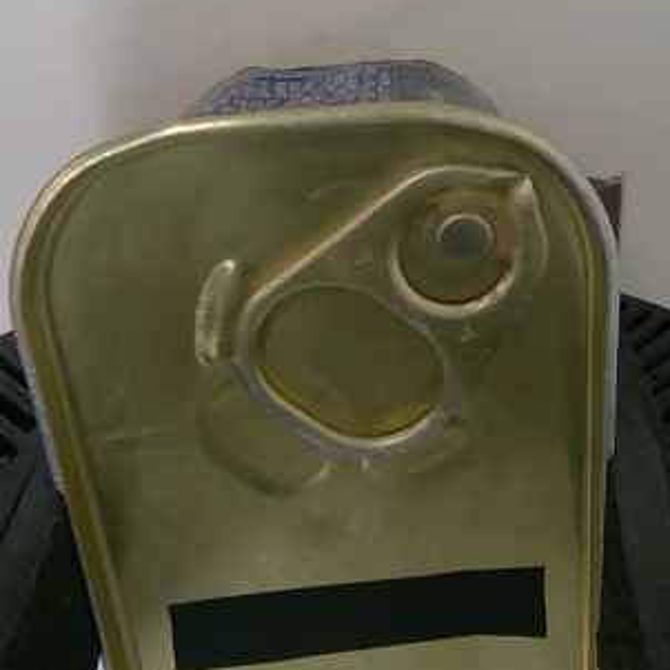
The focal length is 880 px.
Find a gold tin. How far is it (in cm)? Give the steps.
Position in the image: (382, 504)
Opposite edges: (47, 447), (606, 447)
Size in pixels = 606 - 47 = 559 px
Actual size ~ 5.3 cm
Distance from the camera = focal length * actual size / size in pixels = 880 * 5.3 / 559 = 8.3 cm
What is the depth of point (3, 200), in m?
0.132
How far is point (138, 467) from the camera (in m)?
0.083
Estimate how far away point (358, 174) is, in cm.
7.6
